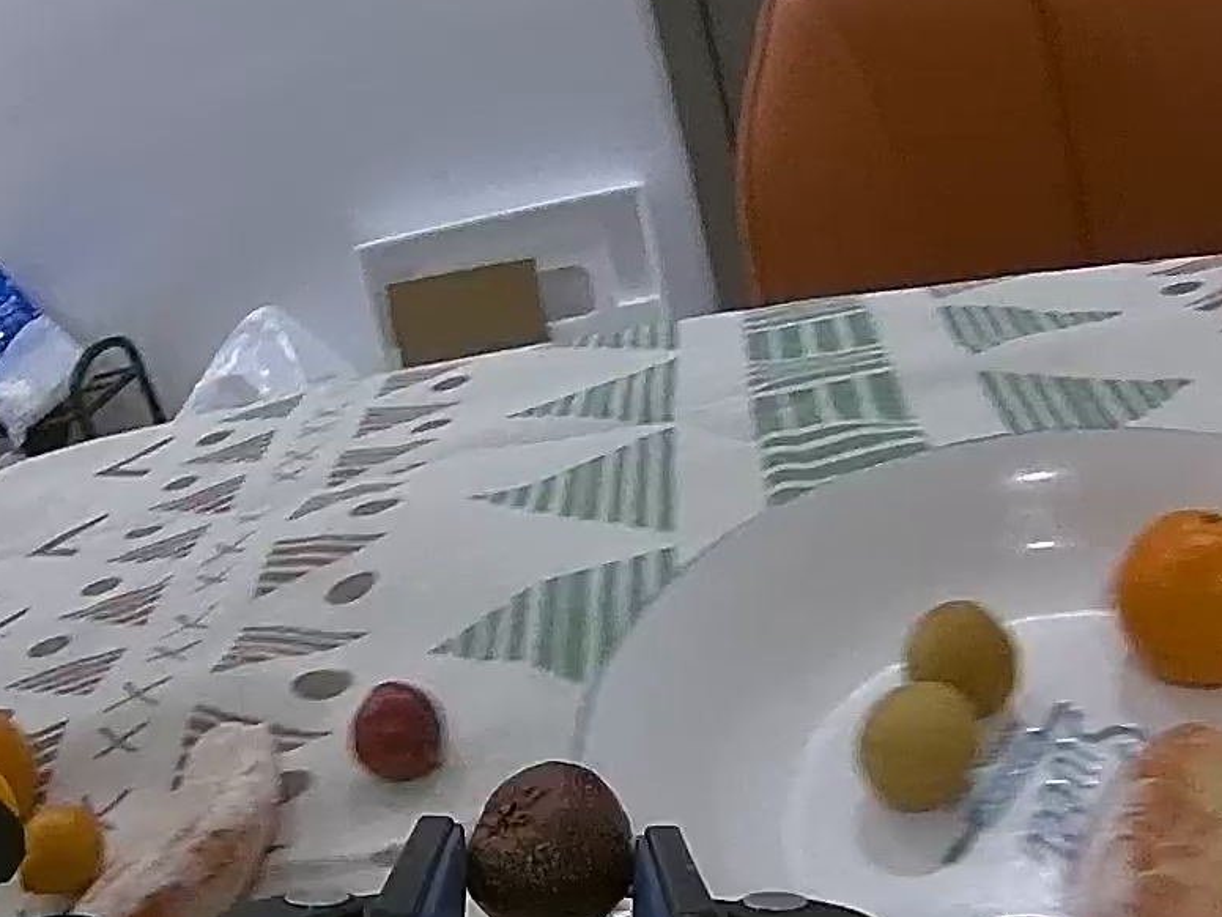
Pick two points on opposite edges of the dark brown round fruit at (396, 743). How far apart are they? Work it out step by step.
True span ~ 2.5 cm
Opposite edges: (396, 681), (396, 780)
Span in the image = 780 - 681 = 99 px
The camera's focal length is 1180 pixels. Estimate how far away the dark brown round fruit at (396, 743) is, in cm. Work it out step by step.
Distance = focal length * true span / span in the image = 1180 * 2.5 / 99 = 29.8 cm
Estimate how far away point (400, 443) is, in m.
0.497
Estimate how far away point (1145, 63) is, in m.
0.665
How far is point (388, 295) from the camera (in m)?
1.781
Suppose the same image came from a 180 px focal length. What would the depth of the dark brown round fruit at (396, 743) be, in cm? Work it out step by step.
Distance = focal length * true span / span in the image = 180 * 2.5 / 99 = 4.5 cm
